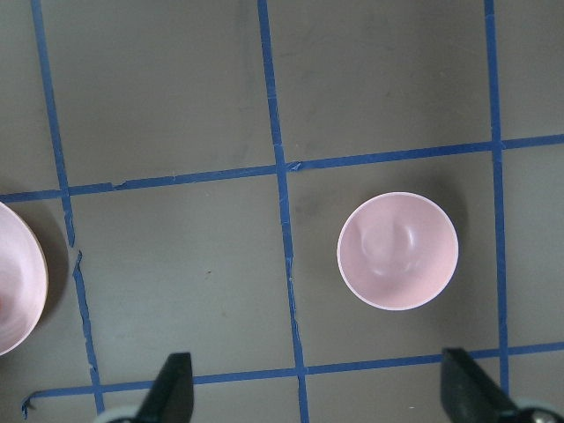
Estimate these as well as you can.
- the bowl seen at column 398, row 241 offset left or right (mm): 111 to the right
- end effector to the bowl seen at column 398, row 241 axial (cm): 29
